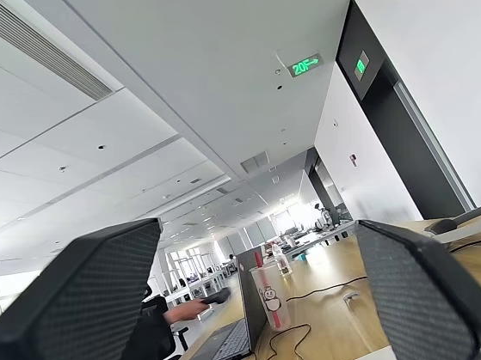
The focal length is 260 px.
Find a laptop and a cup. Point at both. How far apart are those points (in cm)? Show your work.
Laptop: at (233, 341), depth ~ 74.6 cm
Cup: at (269, 283), depth ~ 70.8 cm
Gap in the image plane ~ 20.5 cm
Depth gap = 74.6 - 70.8 = 3.8 cm
Straight-line distance = sqrt(gap in the image plane**2 + depth gap**2) = sqrt(20.5**2 + 3.8**2) = 20.8 cm
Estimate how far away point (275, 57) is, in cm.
243.5
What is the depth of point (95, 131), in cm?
235.0
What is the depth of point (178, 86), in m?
2.224
